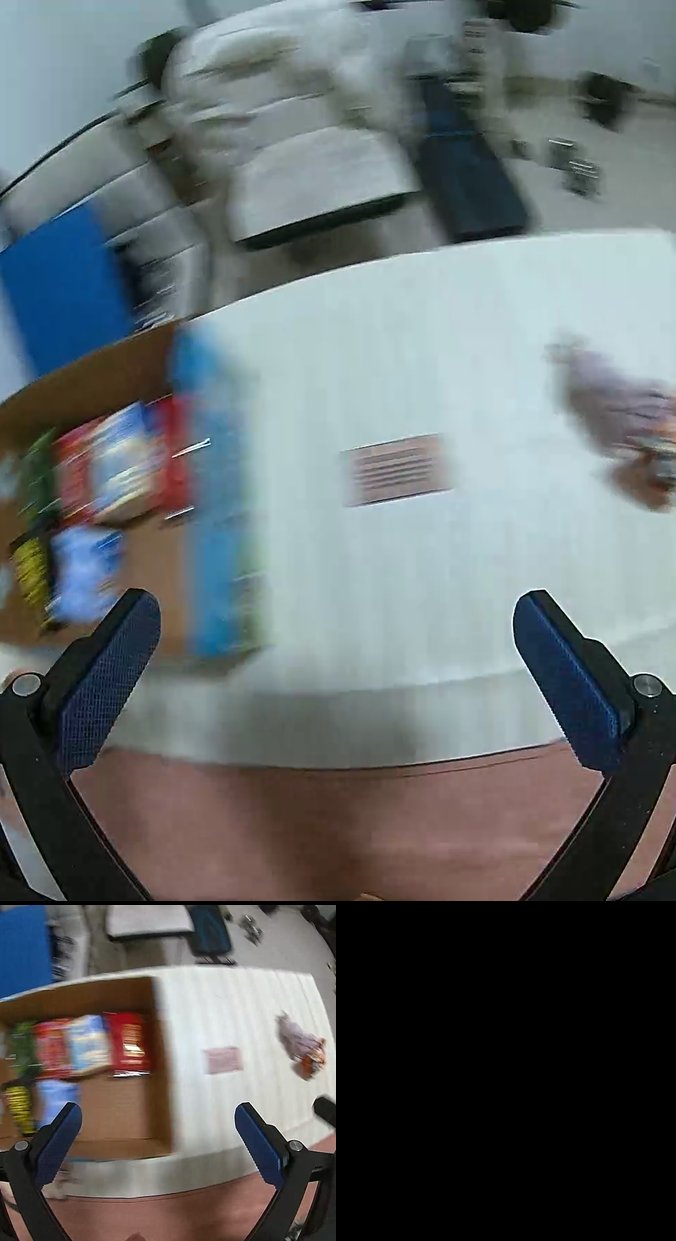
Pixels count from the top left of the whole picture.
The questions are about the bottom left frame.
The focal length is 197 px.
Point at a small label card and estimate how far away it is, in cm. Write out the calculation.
Location: (223, 1060)
Endpoints: (221, 1047), (225, 1072)
Span in pixels = √((225 − 221)² + (1072 − 1047)²) = 25 px
Physical span ≈ 4.8 cm
Depth = focal length × physical span / span in pixels = 197 × 4.8 / 25 = 37.8 cm
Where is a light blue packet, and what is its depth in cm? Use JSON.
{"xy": [56, 1102], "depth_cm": 28.1}
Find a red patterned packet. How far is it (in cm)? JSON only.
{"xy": [51, 1047], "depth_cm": 31.3}
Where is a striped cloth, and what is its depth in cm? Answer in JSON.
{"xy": [236, 1028], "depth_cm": 37.6}
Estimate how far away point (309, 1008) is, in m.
0.40
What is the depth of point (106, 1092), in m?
0.33
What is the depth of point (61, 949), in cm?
74.1
